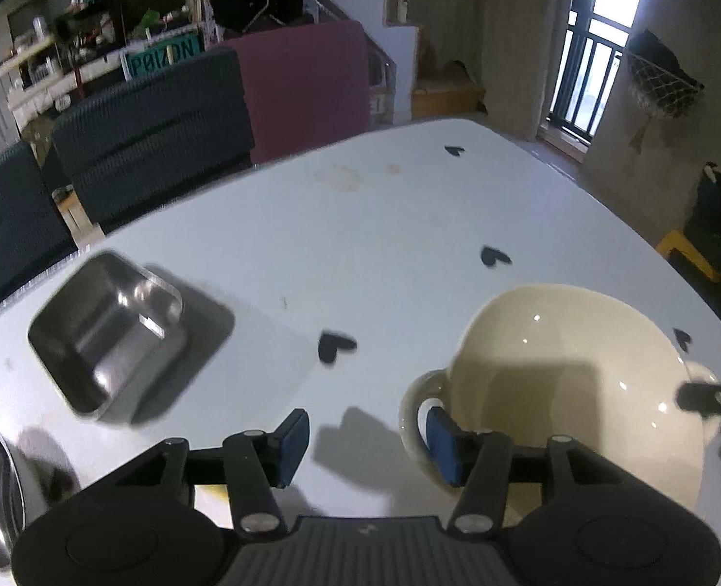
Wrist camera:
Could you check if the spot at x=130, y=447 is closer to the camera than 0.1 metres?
no

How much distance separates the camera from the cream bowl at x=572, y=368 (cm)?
19.1 centimetres

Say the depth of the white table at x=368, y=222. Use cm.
31.8 centimetres

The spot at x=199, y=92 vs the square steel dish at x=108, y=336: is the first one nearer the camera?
no

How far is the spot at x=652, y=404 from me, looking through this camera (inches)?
6.2 inches

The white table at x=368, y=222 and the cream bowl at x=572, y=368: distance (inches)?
8.1 inches

